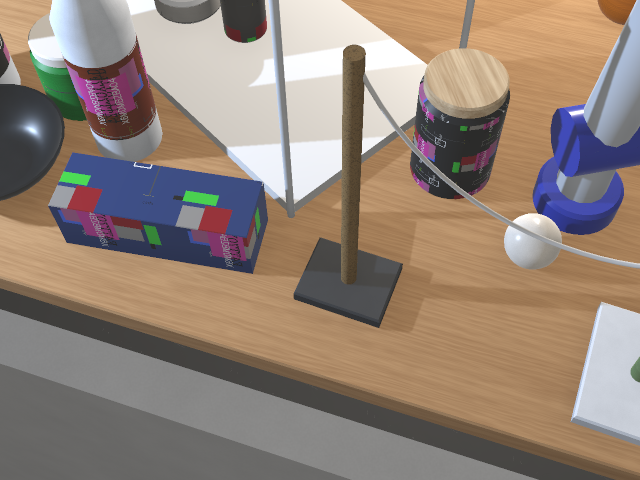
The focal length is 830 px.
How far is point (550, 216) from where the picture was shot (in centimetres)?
87.3

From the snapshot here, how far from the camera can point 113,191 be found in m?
0.834

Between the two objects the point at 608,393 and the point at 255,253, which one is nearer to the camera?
the point at 608,393

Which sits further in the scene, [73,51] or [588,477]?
[588,477]

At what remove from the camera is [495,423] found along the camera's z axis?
30.34 inches

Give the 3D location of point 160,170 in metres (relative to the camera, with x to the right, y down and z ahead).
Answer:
(-0.162, -0.071, 0.848)

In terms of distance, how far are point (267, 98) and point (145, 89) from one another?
152mm

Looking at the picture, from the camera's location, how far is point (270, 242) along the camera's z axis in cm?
88.2

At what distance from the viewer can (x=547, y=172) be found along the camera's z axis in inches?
34.72

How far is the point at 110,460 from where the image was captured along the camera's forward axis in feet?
1.249

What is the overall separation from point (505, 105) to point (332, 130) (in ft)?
0.697

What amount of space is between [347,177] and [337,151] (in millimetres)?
244

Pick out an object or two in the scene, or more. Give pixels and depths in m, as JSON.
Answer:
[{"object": "jar", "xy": [459, 121], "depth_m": 0.799}]

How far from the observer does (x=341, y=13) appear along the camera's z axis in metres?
1.045

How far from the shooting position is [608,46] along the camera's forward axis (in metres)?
1.028

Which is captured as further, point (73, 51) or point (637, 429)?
point (73, 51)

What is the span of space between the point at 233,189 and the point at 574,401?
38.5cm

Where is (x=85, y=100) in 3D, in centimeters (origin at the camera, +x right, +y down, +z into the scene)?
(-24.3, -14.5, 86.5)
